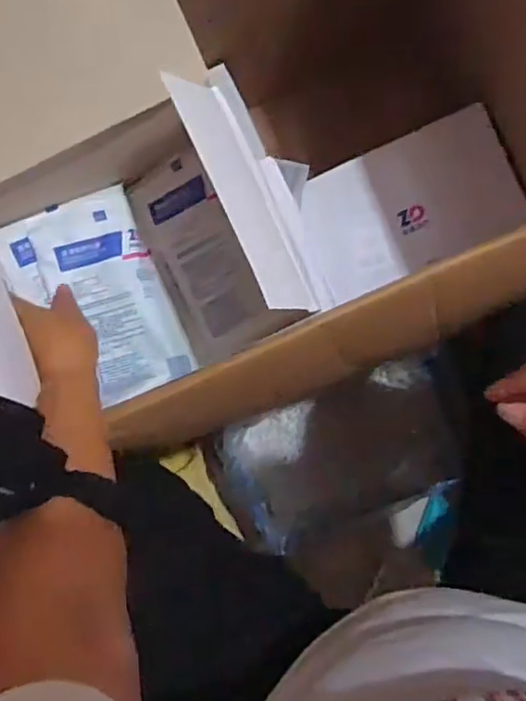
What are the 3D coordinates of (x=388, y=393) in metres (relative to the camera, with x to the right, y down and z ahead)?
(0.188, 0.064, 0.942)

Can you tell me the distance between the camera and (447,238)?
2.648ft

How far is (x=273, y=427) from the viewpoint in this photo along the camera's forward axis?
3.228 ft

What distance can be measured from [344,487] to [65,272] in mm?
607

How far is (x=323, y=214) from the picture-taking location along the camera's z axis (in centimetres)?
81.6

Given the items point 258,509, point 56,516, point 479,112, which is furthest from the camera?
point 258,509

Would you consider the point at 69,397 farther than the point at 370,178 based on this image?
No

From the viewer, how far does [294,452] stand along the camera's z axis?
39.11 inches

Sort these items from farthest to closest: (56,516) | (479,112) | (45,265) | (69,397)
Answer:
1. (479,112)
2. (45,265)
3. (69,397)
4. (56,516)

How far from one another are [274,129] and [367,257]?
12.29 inches

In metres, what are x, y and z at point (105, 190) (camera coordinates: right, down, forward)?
(-0.144, -0.147, 0.569)

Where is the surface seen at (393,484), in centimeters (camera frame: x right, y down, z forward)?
(20.0, 20.6, 96.9)

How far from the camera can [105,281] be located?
55.9 centimetres

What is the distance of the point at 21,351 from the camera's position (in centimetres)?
44.9

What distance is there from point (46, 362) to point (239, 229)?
170 millimetres

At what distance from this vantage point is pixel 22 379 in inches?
17.66

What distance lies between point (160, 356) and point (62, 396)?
0.457 feet

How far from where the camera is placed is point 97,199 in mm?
568

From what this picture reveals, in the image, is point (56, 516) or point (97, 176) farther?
point (97, 176)

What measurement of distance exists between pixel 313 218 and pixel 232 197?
415 mm

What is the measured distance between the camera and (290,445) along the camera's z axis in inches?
39.01

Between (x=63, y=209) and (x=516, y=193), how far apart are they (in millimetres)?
545

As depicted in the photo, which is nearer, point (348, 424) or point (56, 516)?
point (56, 516)
